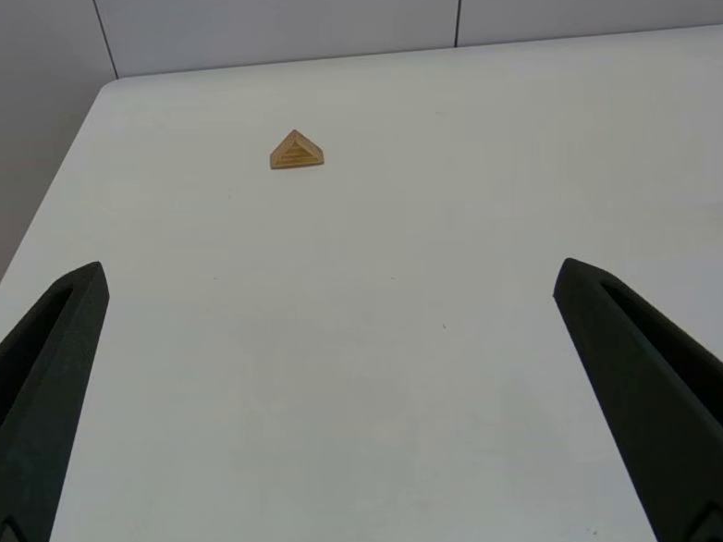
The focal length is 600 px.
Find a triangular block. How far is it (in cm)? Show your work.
Location: (298, 154)
Opposite edges: (273, 150), (317, 146)
Size in pixels = sqrt((317 - 273)**2 + (150 - 146)**2) = 44 px
Real size ~ 3.9 cm
Depth = focal length * real size / size in pixels = 600 * 3.9 / 44 = 53.2 cm
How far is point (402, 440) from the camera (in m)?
0.327
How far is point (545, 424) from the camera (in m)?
0.326
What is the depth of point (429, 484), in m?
0.307
